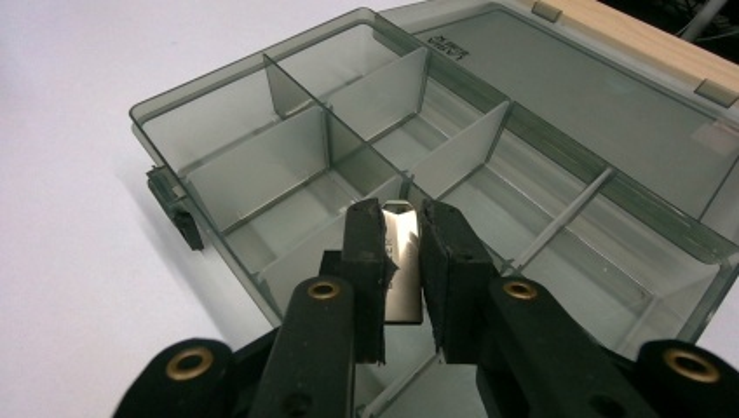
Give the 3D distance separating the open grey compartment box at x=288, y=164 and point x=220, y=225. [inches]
The open grey compartment box at x=288, y=164 and point x=220, y=225 are 1.5 in apart.
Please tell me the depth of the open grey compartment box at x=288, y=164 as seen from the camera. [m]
The depth of the open grey compartment box at x=288, y=164 is 0.164 m.
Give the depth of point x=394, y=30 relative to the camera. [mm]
The camera sees point x=394, y=30 at a depth of 191 mm.
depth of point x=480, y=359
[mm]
Point x=480, y=359 appears at a camera distance of 76 mm.
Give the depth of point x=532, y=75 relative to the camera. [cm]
Relative to the camera, point x=532, y=75 sits at a depth of 23.3 cm.
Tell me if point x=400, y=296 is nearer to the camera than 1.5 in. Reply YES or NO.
NO
